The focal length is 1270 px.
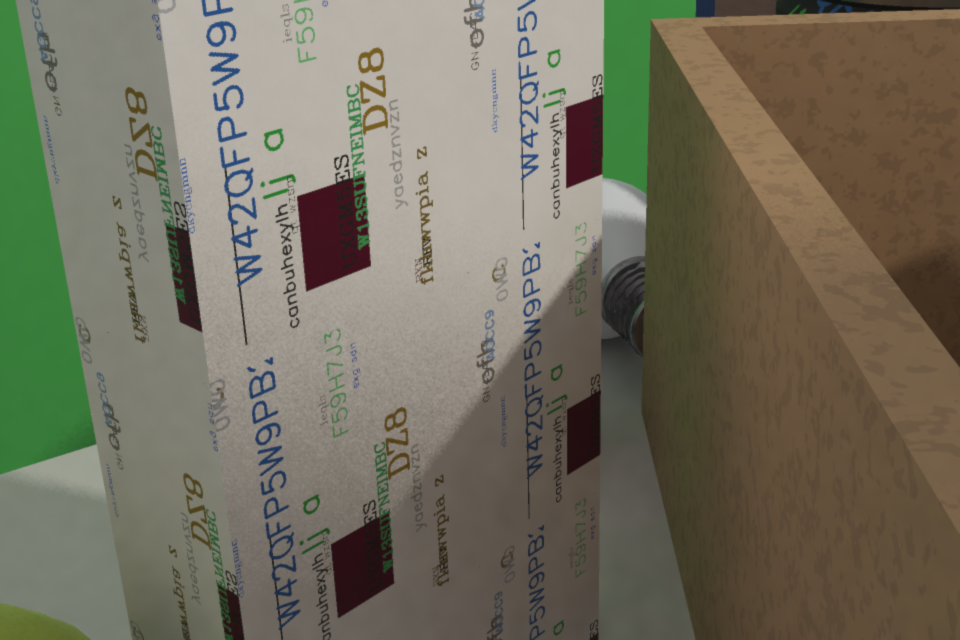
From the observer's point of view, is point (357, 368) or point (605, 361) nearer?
point (357, 368)

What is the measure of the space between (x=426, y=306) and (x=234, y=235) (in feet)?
0.144

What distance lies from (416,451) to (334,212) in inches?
1.99

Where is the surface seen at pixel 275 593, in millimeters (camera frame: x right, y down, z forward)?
(-34, 45, 208)

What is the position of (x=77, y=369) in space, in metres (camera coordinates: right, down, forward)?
(-0.212, 0.026, 0.669)

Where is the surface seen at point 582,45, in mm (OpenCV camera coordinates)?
(18, -49, 228)

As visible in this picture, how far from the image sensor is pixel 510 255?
22.9 cm

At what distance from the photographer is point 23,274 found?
2.086 ft

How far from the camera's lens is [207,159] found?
17.5 cm

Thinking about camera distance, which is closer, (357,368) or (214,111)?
(214,111)

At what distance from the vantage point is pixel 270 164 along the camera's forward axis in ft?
0.603

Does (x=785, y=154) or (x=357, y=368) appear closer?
(x=357, y=368)

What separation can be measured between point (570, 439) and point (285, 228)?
0.093 meters

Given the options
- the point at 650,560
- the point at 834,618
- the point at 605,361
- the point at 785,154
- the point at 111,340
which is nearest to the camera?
the point at 834,618

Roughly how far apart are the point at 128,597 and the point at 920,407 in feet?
0.496

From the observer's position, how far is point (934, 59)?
1.094 ft

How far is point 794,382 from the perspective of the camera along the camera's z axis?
18.7 cm

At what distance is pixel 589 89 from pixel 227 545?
103mm

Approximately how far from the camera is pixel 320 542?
0.698 feet

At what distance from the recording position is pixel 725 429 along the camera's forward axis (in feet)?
0.805

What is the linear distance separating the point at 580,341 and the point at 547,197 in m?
0.034

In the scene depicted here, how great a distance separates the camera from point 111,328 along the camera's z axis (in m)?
0.203

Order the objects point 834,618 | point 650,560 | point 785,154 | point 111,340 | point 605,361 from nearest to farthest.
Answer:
point 834,618 < point 111,340 < point 785,154 < point 650,560 < point 605,361
